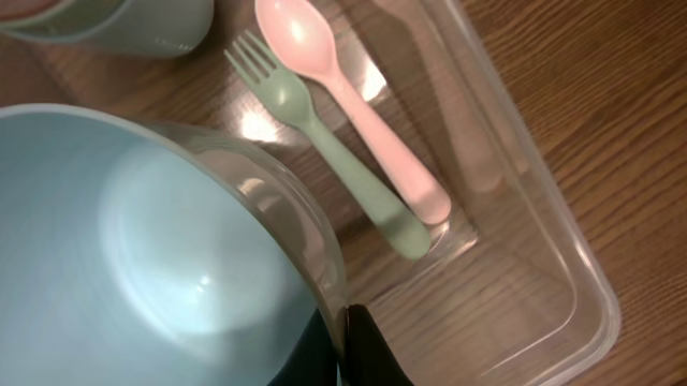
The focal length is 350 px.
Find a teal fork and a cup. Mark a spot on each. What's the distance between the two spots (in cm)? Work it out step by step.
Teal fork: pixel (277, 87), depth ≈ 19.6 cm
Cup: pixel (173, 263), depth ≈ 12.8 cm
Offset in the image plane ≈ 8.9 cm
Depth offset = 19.6 − 12.8 = 6.8 cm
Straight-line distance = √(offset in the image plane² + depth offset²) = √(8.9² + 6.8²) = 11.2 cm
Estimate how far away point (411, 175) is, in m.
0.200
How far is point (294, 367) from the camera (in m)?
0.061
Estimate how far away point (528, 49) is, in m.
0.197
